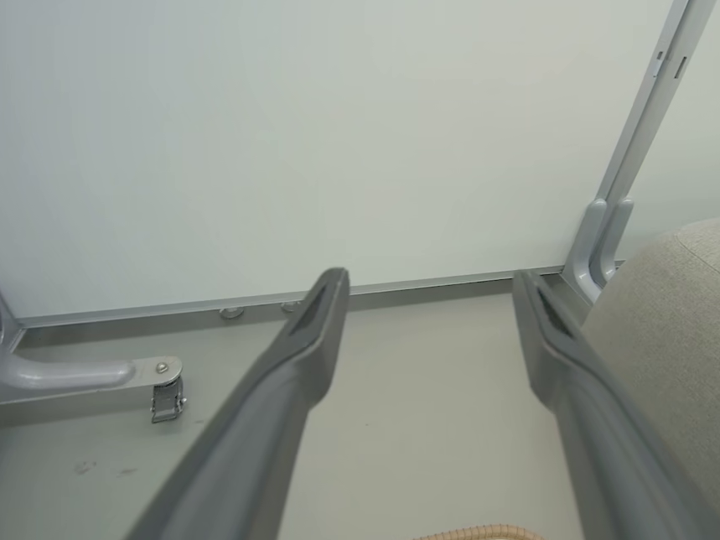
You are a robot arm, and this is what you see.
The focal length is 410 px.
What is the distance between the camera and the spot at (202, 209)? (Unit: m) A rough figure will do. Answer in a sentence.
From where the picture was taken, the spot at (202, 209) is about 0.58m away.

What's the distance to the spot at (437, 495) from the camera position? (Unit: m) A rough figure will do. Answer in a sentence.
Looking through the camera, the spot at (437, 495) is about 0.52m away.

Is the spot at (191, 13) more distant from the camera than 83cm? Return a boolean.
false

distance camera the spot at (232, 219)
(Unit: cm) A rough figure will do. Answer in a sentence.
The z-distance from the camera to the spot at (232, 219) is 60cm.

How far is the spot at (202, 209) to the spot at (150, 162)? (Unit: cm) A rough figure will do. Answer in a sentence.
The segment joining the spot at (202, 209) and the spot at (150, 162) has a length of 8cm.

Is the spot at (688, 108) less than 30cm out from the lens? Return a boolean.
false

